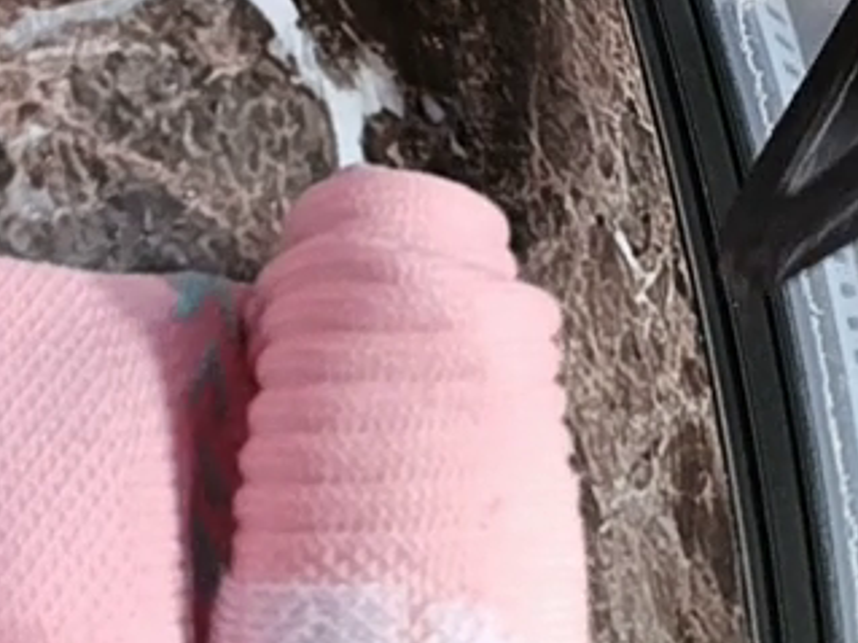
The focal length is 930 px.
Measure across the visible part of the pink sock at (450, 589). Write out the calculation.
Physical size ≈ 3.4 cm
Endpoints: (226, 581), (584, 595)
Apparent size = √((584 − 226)² + (595 − 581)²) = 358 px
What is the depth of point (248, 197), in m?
0.115
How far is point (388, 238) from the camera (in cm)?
9.1
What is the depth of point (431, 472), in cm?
8.2
